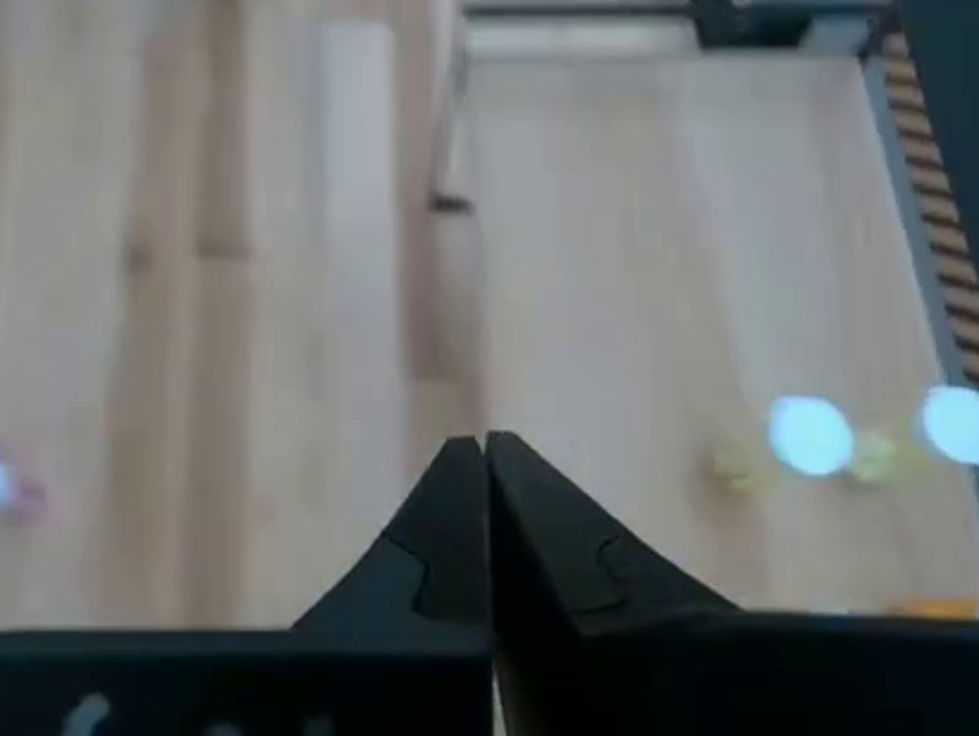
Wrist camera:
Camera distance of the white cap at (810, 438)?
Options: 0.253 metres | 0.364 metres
0.253 metres
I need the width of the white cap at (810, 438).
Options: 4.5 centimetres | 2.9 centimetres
2.9 centimetres
